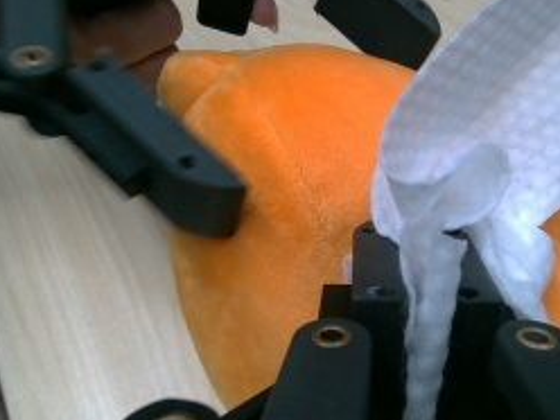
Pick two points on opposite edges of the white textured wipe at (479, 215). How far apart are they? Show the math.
Actual span ≈ 3.4 cm
Edges: (373, 193), (539, 228)
Span in pixels = √((539 - 373)² + (228 - 193)²) = 170 px
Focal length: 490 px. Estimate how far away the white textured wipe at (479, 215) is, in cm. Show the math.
Depth = focal length × actual span / span in pixels = 490 × 3.4 / 170 = 9.8 cm
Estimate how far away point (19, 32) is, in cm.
9.6
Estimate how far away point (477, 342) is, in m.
0.078
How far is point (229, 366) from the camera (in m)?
0.115
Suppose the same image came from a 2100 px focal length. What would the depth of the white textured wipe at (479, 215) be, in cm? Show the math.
Depth = focal length × actual span / span in pixels = 2100 × 3.4 / 170 = 42.0 cm
